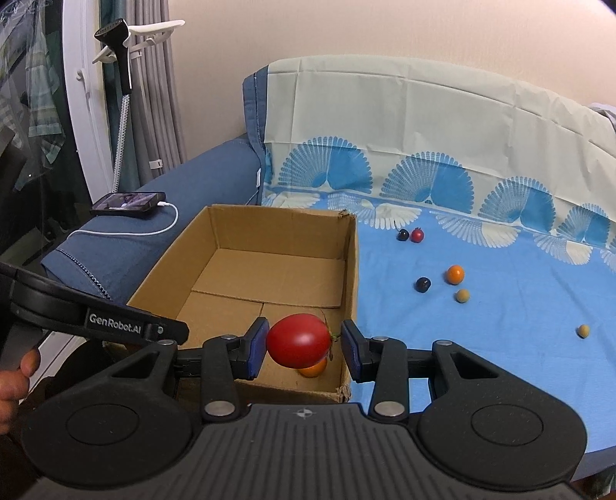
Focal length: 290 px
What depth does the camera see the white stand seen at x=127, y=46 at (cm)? 56.2 centimetres.
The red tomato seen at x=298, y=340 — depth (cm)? Estimated at 12.8 centimetres.
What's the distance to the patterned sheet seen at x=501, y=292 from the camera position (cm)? 49.4 centimetres, roughly.
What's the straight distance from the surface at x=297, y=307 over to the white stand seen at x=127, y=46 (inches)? Around 35.0 inches, point to point.
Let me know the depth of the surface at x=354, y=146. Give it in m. 0.750 metres, roughly.
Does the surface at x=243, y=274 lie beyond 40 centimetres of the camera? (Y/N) Y.
